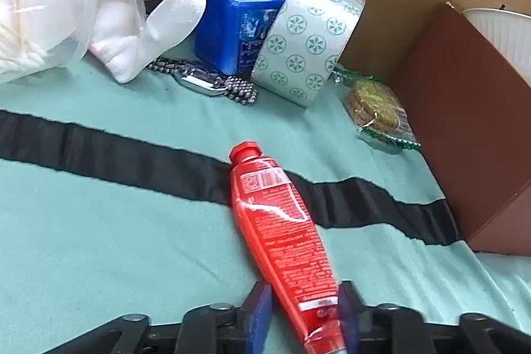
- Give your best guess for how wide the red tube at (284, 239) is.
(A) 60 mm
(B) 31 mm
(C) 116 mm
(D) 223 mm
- B
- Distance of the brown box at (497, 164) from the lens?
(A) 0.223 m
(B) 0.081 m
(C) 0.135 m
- A
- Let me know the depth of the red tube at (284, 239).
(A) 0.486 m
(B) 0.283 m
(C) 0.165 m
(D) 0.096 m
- C
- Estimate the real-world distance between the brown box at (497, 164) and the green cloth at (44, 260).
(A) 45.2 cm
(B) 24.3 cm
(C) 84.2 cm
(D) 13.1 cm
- B
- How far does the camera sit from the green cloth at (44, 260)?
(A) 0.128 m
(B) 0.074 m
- A
